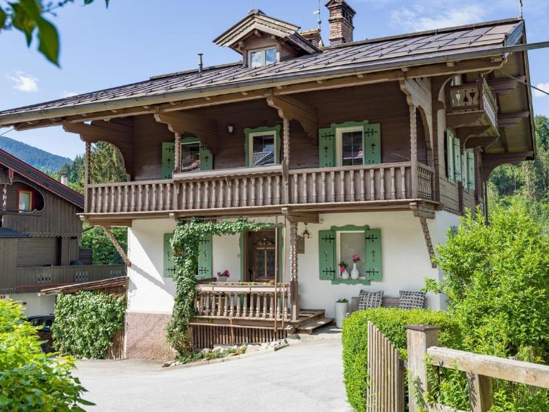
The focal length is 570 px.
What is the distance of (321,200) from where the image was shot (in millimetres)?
13517

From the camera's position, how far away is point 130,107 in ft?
51.4

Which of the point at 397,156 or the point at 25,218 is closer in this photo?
the point at 397,156

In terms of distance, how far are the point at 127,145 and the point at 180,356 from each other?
7.25 metres

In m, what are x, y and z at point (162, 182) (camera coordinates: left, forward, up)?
(3.10, 16.02, 0.66)

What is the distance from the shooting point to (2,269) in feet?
83.2

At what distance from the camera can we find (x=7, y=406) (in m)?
3.37

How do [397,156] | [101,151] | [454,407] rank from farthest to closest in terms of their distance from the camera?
[101,151]
[397,156]
[454,407]

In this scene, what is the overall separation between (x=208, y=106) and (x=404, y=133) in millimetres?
5582

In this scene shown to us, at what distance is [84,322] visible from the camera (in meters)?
18.0

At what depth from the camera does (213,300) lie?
1540 cm

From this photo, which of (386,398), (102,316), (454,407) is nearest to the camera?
(454,407)

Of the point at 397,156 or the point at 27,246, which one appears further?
the point at 27,246

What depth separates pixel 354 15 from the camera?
66.5 feet

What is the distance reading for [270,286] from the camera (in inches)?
573

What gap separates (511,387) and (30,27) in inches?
194

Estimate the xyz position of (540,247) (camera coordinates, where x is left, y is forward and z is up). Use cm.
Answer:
(-280, 597, -44)

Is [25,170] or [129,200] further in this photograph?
[25,170]

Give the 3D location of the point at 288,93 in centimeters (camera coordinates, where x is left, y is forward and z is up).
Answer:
(-34, 1366, 269)

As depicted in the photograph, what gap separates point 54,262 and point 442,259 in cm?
2702

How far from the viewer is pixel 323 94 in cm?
1543

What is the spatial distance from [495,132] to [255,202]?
351 inches

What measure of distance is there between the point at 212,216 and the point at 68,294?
5.79 meters
